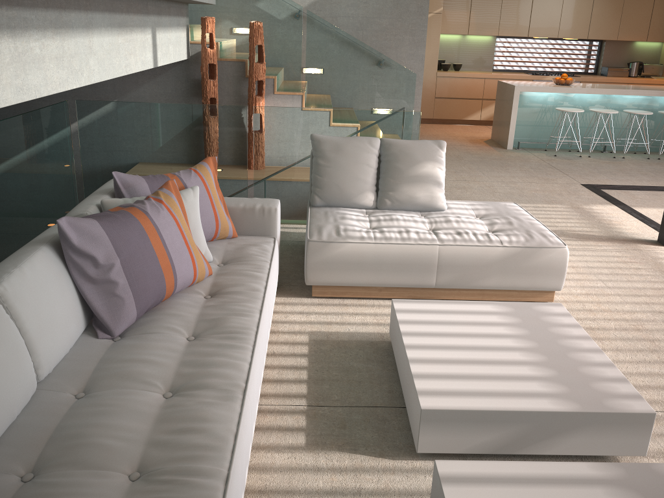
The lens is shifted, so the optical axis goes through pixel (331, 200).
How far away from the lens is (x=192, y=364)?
2.09m

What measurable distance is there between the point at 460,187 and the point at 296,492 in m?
4.48

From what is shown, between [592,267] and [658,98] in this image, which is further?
[658,98]

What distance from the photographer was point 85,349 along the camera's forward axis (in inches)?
86.2

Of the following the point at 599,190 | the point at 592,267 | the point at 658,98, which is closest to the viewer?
the point at 592,267

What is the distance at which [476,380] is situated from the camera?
2328 millimetres

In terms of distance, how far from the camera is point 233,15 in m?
6.32

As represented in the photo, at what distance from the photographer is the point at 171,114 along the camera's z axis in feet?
14.8

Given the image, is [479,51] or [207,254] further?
[479,51]

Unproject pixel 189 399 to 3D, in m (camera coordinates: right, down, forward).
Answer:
(-0.48, 0.66, 1.91)

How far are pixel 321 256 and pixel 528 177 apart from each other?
4032 millimetres

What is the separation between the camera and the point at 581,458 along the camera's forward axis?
2275 millimetres

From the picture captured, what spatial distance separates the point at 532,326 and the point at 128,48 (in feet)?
11.1

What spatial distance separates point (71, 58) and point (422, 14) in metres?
5.36

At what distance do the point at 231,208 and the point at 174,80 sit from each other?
3562mm

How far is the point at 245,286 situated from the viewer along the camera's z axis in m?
2.72

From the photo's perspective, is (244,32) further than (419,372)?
Yes

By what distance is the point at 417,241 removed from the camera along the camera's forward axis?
3411mm

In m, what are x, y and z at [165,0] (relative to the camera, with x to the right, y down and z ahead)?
(-1.53, -1.84, 5.27)

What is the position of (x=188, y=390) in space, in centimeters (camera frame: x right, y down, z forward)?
(-49, 65, 197)

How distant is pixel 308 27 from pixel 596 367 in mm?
4922

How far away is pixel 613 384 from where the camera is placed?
2338 mm

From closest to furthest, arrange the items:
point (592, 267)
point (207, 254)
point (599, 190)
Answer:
1. point (207, 254)
2. point (592, 267)
3. point (599, 190)
